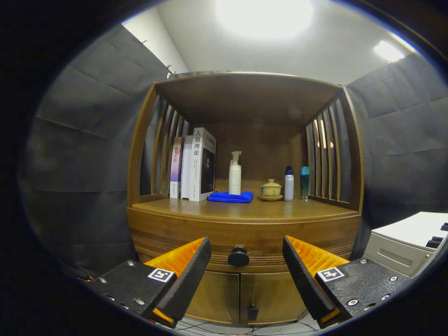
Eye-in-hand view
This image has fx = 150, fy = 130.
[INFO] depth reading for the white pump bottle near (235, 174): 20.8 inches
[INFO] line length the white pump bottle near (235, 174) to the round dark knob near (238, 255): 13.8 inches
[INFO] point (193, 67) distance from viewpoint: 82.3 inches
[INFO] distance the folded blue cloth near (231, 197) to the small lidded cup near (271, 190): 5.5 inches
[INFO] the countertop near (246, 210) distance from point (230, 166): 8.9 inches
